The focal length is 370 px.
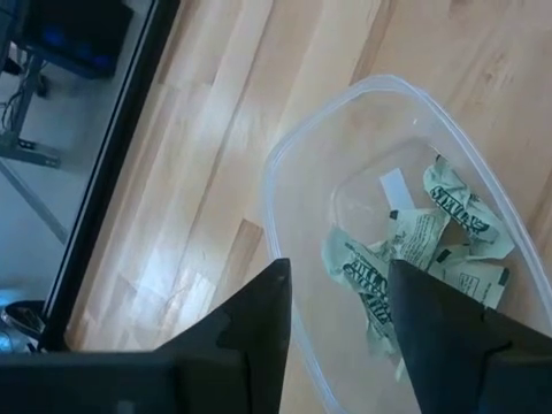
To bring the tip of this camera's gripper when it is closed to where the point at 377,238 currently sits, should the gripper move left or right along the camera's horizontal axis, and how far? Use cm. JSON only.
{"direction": "right", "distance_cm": 3.4}

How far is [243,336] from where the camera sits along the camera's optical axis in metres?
0.064

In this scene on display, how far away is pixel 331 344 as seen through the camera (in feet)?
0.650

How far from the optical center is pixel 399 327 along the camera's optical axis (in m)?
0.093

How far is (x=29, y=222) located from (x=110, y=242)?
9.190ft

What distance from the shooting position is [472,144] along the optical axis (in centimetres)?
16.8

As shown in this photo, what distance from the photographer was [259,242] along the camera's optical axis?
0.245 metres

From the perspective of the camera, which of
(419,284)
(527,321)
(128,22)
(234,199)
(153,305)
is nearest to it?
(419,284)

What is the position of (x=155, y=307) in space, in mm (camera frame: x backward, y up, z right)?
(-303, -80, -95)

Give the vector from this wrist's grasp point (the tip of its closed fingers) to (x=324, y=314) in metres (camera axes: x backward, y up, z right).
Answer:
(-0.096, -0.039, 0.008)

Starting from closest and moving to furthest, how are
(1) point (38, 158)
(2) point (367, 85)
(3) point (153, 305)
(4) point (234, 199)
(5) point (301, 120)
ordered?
(2) point (367, 85) < (5) point (301, 120) < (4) point (234, 199) < (3) point (153, 305) < (1) point (38, 158)

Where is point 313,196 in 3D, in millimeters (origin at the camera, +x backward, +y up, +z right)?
(-223, 7, 23)

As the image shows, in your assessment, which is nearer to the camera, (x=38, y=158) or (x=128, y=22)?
(x=128, y=22)

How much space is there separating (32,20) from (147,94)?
2098 millimetres

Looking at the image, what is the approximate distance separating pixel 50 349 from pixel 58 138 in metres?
2.650

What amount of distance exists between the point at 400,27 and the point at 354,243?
0.430 feet

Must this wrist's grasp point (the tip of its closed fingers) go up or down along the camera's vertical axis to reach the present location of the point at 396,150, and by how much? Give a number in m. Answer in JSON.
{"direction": "up", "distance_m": 0.050}

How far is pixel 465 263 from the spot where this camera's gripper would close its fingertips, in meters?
0.074

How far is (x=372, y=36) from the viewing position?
0.217 meters

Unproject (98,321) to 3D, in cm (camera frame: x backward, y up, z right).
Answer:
(-35.6, -10.6, -16.3)

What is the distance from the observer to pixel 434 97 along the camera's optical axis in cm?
18.5

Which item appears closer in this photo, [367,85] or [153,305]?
[367,85]

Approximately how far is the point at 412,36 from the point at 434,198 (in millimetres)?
99

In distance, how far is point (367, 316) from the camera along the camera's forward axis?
180mm

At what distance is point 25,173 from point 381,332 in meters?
3.345

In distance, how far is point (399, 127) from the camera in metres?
0.195

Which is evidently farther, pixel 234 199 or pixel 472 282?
pixel 234 199
